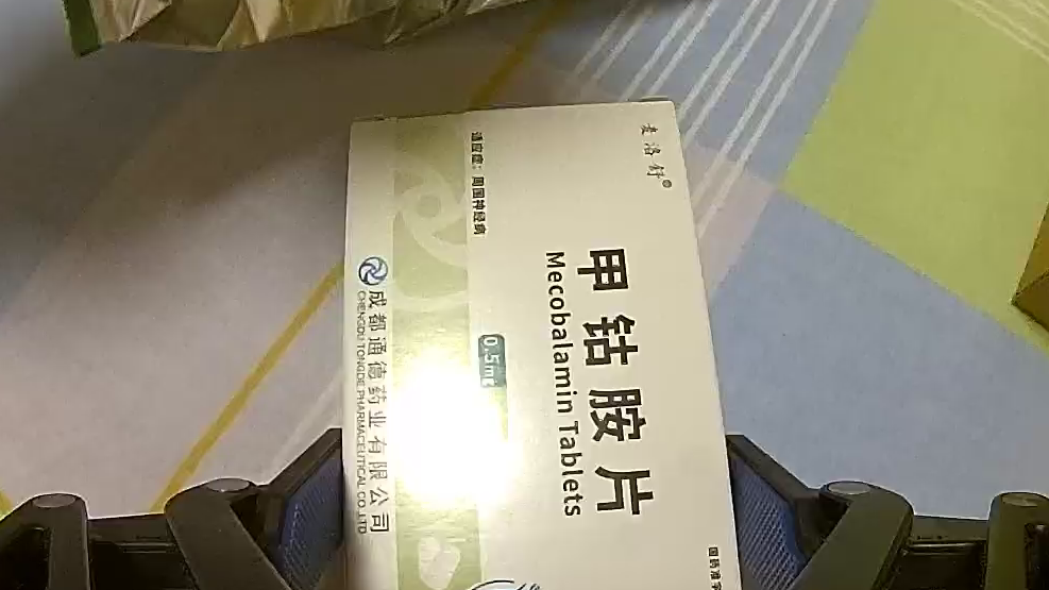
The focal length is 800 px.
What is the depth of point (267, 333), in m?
0.173
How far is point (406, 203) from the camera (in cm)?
15.5
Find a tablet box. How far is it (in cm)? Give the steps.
Location: (541, 375)
Edges: (347, 410), (718, 388)
Span in pixels = √((718 - 347)² + (410 - 388)²) = 372 px
True span ≈ 6.4 cm
Depth = focal length · true span / span in pixels = 800 · 6.4 / 372 = 13.8 cm
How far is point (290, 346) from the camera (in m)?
0.172
